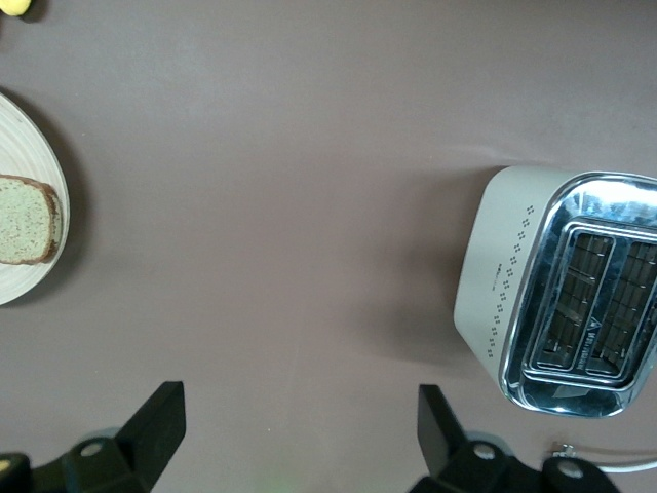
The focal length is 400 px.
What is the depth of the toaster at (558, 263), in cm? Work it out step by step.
Real size ~ 24.7 cm
Edge pixels: (550, 413), (564, 172)
Size in the image = sqrt((564 - 550)**2 + (413 - 172)**2) = 241 px
Distance = focal length * real size / size in the image = 400 * 24.7 / 241 = 41.0 cm
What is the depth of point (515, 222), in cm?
41.3
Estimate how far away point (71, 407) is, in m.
0.598
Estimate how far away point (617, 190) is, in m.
0.352
